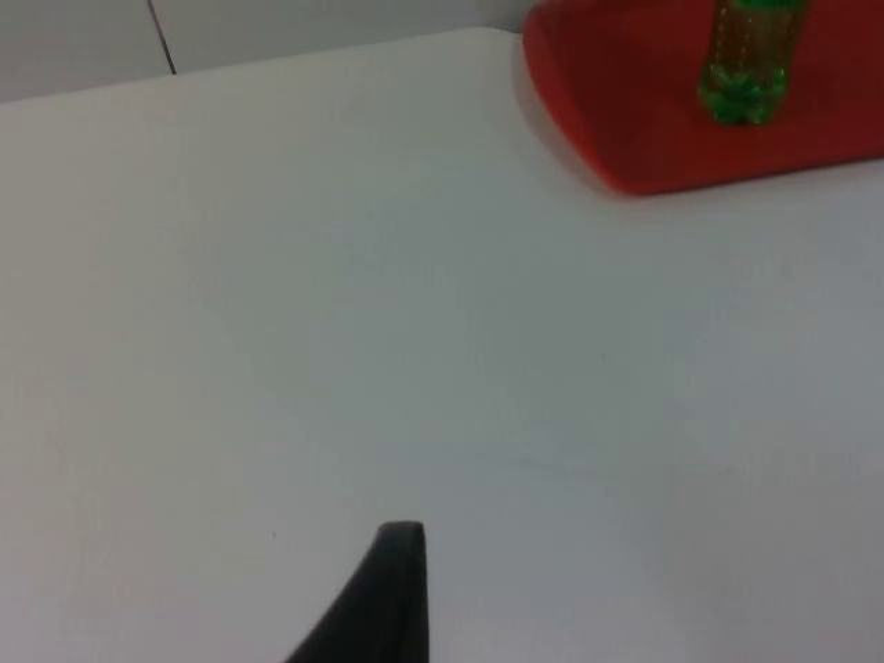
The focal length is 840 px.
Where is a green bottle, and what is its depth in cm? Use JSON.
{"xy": [743, 82], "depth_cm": 61.1}
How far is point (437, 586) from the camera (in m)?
0.422
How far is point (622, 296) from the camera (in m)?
0.542
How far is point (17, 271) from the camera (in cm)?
58.1
